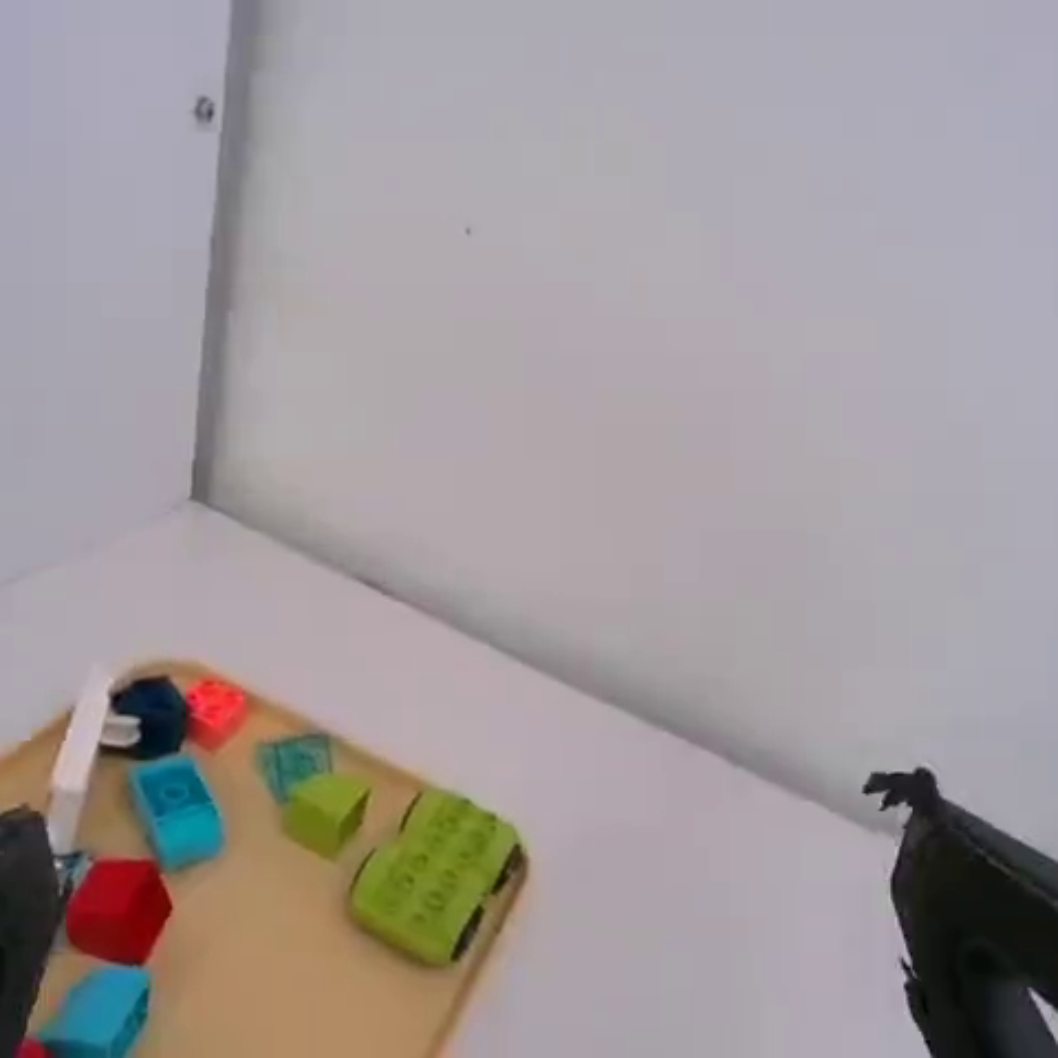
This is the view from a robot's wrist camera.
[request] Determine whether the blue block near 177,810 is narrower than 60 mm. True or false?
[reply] True
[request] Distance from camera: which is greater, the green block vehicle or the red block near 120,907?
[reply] green block vehicle
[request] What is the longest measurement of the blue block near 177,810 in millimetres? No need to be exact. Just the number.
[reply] 58
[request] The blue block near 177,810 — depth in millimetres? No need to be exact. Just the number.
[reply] 430
